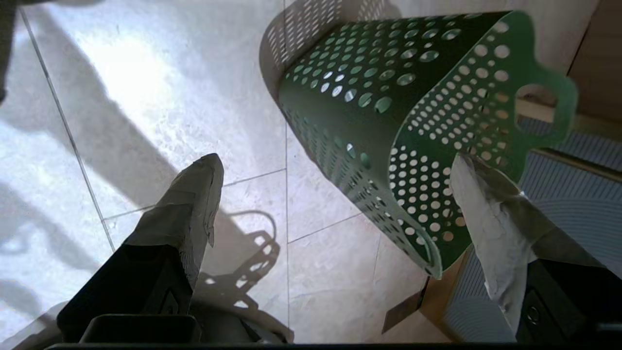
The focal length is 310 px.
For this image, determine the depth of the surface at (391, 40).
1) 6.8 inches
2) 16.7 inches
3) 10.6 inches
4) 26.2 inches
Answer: 2
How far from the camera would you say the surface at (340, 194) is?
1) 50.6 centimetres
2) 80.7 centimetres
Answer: 2
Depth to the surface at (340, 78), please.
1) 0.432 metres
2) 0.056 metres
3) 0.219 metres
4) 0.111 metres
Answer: 1
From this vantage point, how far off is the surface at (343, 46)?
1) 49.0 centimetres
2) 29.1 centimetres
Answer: 1
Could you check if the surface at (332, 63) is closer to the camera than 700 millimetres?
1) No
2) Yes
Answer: 2
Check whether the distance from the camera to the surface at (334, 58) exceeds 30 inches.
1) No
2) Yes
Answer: 1
